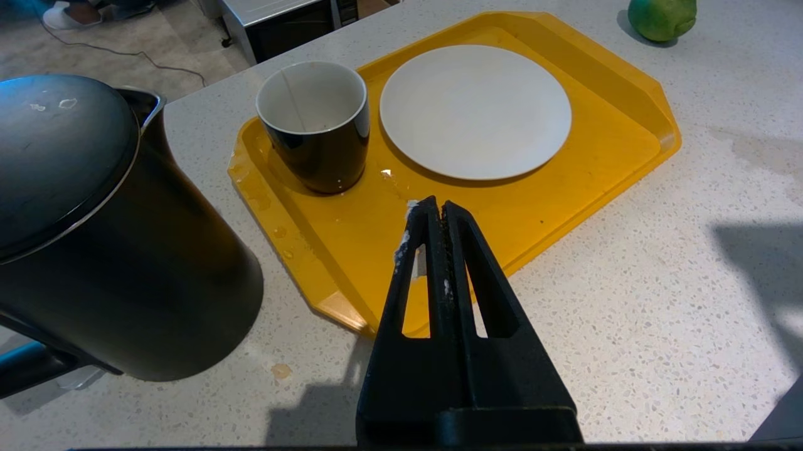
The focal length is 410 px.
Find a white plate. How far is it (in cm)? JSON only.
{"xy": [474, 109], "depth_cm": 45.2}
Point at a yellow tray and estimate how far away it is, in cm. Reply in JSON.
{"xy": [627, 144], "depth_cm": 43.4}
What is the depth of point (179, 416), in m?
0.301
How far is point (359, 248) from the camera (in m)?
0.370
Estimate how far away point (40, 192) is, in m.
0.177
